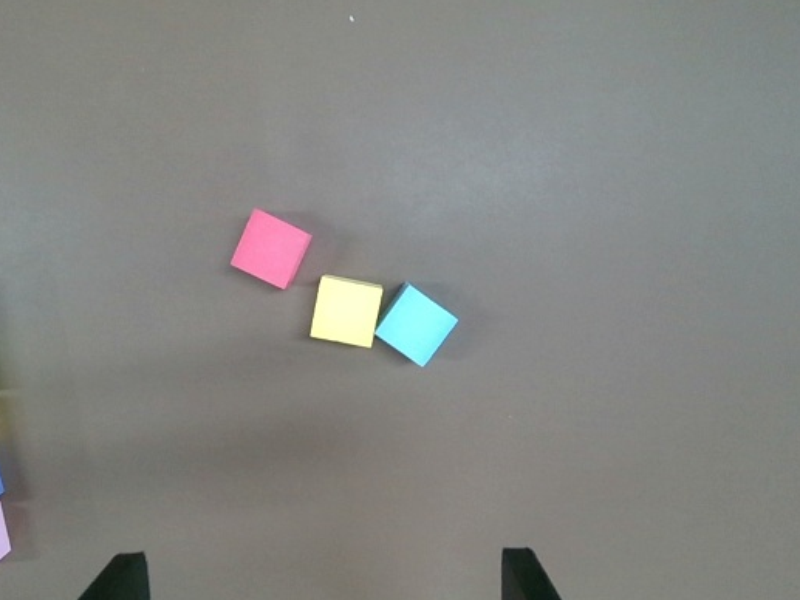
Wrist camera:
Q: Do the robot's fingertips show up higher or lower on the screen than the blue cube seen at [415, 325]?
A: Lower
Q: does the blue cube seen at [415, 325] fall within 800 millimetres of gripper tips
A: Yep
